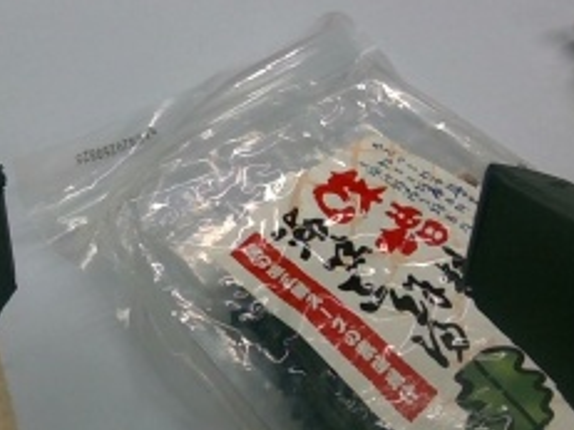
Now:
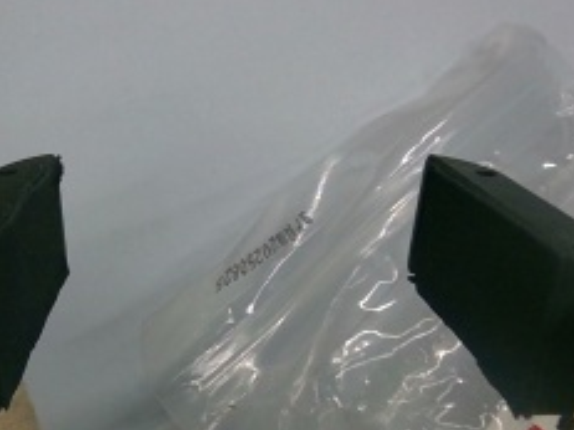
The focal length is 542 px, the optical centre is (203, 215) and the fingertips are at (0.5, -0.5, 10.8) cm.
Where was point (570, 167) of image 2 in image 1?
[345, 102]
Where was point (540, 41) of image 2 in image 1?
[349, 22]
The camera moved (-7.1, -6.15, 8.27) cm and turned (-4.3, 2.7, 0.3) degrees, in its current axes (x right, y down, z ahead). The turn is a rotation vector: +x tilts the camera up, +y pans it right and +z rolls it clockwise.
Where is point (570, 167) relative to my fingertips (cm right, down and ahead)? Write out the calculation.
In image 1: (345, 102)
Lens distortion: small
Corrected for the turn = (345, 102) rotated by (4.3, -2.7, -0.3) degrees = (320, 60)
Shift in x = 320 - 570 = -250 px
Pixels from centre = 320 - 203 = 117 px
Depth = (focal length × move right - pixels from centre × move ahead) / shift = (542 × (-7.1) - 117 × 8.27) / (-250) = (-3848.2 - 967.59) / (-250) = -4815.79 / (-250) = 19.3 cm
Right of the camera = (x - centre x) × depth / focal length = (570 - 203) × 19.3 / 542 = 13.1 cm
Down from the camera = (y - centre y) × depth / focal length = (167 - 215) × 19.3 / 542 = -1.7 cm
Offset = (right, down, depth) - fingertips = (13.1, -1.7, 19.3) - (0.5, -0.5, 10.8) = (12.6, -1.2, 8.5) cm
Between the fingers? no
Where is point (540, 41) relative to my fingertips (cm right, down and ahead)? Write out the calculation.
In image 1: (349, 22)
Lens distortion: small
Corrected for the turn = (349, 22) rotated by (4.3, -2.7, -0.3) degrees = (325, -23)
Shift in x = 325 - 540 = -215 px
Pixels from centre = 325 - 203 = 122 px
Depth = (focal length × move right - pixels from centre × move ahead) / shift = (542 × (-7.1) - 122 × 8.27) / (-215) = (-3848.2 - 1008.94) / (-215) = -4857.14 / (-215) = 22.6 cm
Right of the camera ≈ 14.2 cm
Down from the camera ≈ -7.3 cm
Offset = (right, down, depth) - fingertips = (14.2, -7.3, 22.6) - (0.5, -0.5, 10.8) = (13.7, -6.8, 11.8) cm
Between the fingers? no
